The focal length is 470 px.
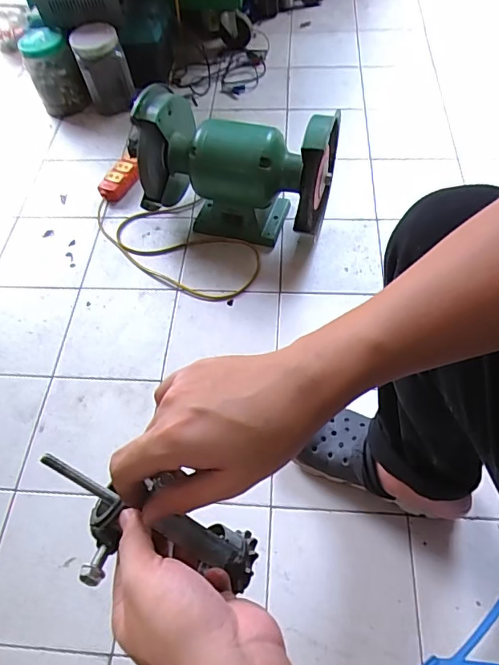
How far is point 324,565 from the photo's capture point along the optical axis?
2.166ft

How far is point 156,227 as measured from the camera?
102.4 cm

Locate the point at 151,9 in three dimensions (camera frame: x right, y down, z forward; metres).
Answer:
(-0.242, -0.797, 1.165)

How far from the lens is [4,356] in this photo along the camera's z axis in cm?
87.0

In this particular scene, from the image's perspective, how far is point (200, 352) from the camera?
84.8 cm

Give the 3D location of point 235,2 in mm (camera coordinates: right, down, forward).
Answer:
(-43, -1006, 1439)

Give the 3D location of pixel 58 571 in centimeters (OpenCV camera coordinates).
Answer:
(-27.3, 34.1, 67.4)

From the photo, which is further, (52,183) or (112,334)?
(52,183)

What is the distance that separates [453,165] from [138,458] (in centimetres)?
108.5

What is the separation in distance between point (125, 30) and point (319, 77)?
518mm

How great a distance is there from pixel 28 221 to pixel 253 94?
67.1cm

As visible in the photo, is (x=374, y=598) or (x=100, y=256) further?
(x=100, y=256)

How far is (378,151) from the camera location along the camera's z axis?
1279mm

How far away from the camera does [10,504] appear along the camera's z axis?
0.728 m

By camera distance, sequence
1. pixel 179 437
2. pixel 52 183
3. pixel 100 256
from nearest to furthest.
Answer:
pixel 179 437 → pixel 100 256 → pixel 52 183

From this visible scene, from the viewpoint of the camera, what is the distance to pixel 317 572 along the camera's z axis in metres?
0.656

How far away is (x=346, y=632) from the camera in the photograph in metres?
0.614

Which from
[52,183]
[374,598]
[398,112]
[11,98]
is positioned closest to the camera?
[374,598]

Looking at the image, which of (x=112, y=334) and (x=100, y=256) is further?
(x=100, y=256)

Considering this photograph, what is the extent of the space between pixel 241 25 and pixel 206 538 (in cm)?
140.8

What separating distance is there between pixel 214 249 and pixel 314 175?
0.273m

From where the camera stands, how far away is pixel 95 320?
2.944 feet

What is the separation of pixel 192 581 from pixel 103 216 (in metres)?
0.951
